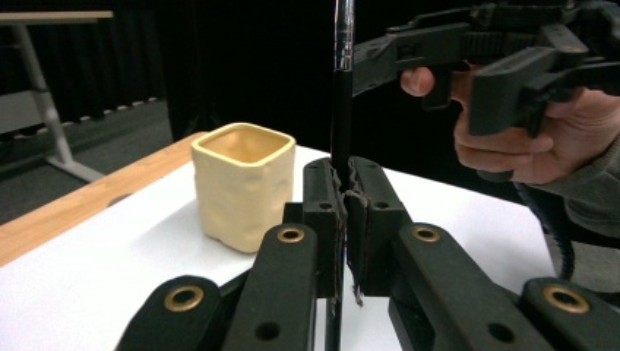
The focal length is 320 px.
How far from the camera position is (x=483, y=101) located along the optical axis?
0.115m

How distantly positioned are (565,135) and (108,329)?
0.363 meters

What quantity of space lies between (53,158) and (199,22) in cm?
107.1

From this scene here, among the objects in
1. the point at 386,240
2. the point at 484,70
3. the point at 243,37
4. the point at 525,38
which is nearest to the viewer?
the point at 386,240

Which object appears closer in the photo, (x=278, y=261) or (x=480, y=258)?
(x=278, y=261)

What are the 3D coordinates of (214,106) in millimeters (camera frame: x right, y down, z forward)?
(-425, -310, 1407)

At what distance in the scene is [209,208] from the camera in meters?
0.320

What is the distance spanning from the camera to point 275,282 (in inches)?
2.30

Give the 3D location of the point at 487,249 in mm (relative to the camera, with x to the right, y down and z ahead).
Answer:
(212, 88, 377)

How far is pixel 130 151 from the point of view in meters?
1.806

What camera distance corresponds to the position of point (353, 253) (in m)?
0.089

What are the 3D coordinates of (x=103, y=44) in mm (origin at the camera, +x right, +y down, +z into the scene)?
(-1317, -837, 2004)

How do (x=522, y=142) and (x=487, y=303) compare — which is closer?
(x=487, y=303)

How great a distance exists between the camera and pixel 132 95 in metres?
2.296

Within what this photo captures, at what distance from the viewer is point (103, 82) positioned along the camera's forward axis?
2083mm

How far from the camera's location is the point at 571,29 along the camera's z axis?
6.57 inches

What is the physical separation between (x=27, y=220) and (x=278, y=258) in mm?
466

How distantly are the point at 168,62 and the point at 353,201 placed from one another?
147.6cm

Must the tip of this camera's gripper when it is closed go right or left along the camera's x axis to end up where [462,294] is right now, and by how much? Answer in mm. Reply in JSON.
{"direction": "right", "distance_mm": 17}

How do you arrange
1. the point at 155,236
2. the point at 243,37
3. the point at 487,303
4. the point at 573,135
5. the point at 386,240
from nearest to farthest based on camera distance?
the point at 487,303 → the point at 386,240 → the point at 573,135 → the point at 155,236 → the point at 243,37

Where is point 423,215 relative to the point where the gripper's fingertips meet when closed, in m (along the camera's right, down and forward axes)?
(0.142, 0.046, 0.311)

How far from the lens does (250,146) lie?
36.1cm

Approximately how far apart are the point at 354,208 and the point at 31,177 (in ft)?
6.353

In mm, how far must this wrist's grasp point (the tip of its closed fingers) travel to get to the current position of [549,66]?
104

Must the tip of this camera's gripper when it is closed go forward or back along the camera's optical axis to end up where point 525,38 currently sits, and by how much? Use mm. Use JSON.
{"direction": "forward", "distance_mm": 52}

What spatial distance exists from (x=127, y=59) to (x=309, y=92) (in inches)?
74.39

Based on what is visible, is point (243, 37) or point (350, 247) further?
point (243, 37)
